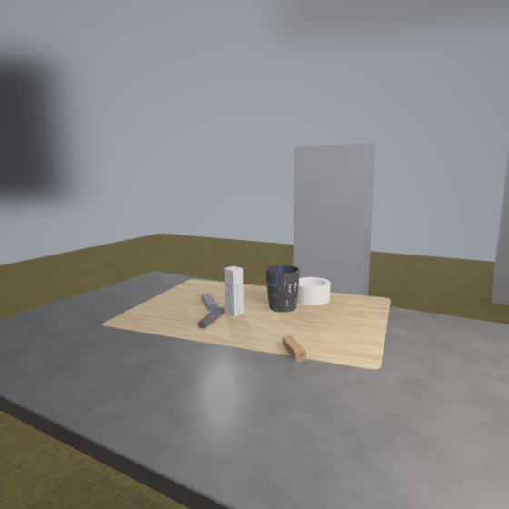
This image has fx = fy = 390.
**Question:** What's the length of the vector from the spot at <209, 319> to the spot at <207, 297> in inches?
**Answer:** Approx. 5.9in

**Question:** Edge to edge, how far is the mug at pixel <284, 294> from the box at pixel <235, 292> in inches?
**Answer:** Approx. 2.6in

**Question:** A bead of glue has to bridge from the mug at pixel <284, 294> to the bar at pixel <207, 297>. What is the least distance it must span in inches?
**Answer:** Approx. 5.0in

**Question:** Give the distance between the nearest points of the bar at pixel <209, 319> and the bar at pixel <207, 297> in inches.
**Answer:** Approx. 0.7in

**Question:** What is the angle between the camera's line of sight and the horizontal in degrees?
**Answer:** Approx. 12 degrees

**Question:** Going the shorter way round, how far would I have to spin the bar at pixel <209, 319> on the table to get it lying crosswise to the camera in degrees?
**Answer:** Approx. 70 degrees

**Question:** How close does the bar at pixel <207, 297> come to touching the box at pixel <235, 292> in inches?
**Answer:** Approx. 1.4in

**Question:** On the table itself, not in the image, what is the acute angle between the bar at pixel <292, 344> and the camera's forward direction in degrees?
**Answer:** Approx. 15 degrees

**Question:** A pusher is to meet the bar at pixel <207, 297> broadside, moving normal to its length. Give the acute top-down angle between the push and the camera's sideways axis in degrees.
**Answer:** Approx. 19 degrees

